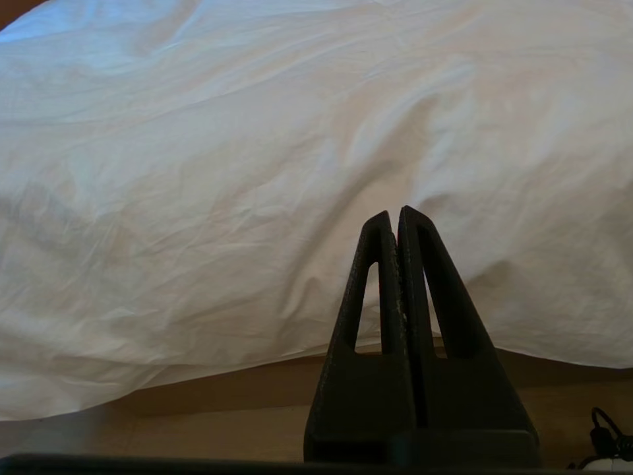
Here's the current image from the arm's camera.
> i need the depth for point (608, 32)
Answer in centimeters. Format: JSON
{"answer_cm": 46.1}
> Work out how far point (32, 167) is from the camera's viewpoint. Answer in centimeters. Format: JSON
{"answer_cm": 42.3}
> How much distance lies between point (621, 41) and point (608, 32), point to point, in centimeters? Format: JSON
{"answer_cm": 3.1}
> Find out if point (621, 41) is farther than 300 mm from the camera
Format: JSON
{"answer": true}
